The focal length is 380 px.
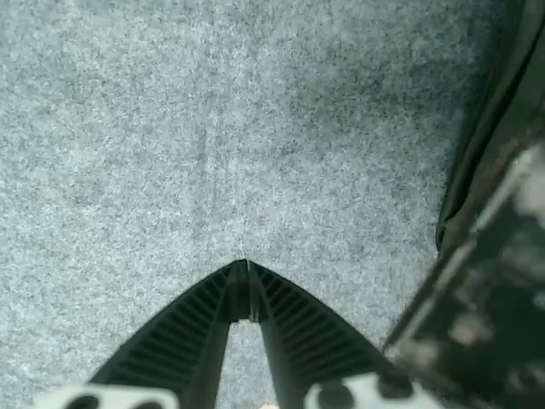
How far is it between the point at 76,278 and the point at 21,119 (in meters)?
0.090

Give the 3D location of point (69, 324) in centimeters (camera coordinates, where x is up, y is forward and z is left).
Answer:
(-7.0, 22.9, 11.9)

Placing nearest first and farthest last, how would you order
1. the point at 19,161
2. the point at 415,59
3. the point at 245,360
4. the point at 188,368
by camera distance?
the point at 188,368
the point at 415,59
the point at 19,161
the point at 245,360

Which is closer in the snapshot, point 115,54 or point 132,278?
point 115,54

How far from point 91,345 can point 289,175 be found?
0.158 meters

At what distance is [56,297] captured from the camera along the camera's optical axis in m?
0.224

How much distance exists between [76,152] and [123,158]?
24 millimetres

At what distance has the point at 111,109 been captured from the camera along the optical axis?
191mm

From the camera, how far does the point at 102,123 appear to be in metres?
0.194

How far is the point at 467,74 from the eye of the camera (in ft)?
0.592

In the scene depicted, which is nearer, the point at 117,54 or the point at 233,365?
the point at 117,54

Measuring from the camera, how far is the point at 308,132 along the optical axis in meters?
0.191

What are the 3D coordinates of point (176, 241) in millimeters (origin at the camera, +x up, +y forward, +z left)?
(-20, 210, 51)

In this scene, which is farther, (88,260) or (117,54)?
(88,260)

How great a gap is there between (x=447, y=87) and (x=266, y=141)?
0.089 meters

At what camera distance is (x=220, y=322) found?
0.105 m

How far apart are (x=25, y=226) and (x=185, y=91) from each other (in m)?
0.117

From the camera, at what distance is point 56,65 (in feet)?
0.612

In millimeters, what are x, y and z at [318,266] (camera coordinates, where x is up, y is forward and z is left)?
(-33, 210, -26)

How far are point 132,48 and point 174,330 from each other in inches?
5.60

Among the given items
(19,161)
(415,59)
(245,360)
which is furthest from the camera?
(245,360)

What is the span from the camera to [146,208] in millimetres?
205

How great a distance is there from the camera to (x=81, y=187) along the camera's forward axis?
0.204 m
